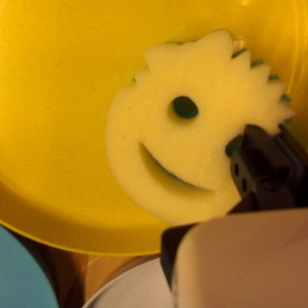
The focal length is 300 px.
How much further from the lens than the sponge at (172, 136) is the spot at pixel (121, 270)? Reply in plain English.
Around 7.4 centimeters deeper.
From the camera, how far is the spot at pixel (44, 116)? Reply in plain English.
I'd estimate 19.4 centimeters.
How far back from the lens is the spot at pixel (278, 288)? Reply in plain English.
6.2 centimeters or so.
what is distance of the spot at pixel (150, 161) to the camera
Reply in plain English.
Maybe 17.0 centimeters.
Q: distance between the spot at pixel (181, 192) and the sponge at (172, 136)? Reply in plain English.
~3.4 centimeters
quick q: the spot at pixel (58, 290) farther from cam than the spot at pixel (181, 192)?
yes
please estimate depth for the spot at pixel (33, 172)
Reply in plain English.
20.9 centimeters from the camera.
